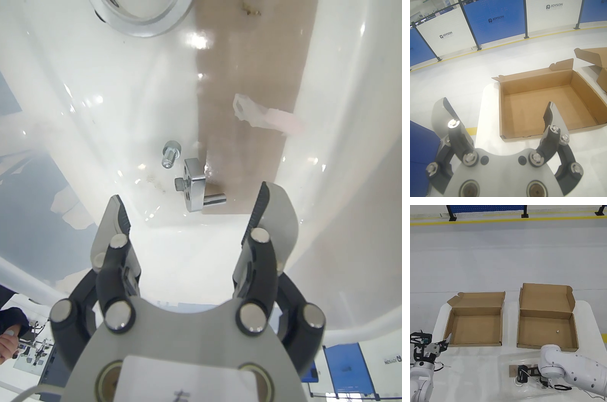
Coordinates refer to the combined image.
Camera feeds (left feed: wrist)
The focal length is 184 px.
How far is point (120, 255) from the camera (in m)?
0.081
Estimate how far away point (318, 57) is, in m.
0.092
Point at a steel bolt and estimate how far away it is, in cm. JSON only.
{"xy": [169, 152], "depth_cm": 12.6}
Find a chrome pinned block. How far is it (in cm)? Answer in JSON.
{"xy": [194, 188], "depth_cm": 13.4}
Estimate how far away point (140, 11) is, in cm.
8.3
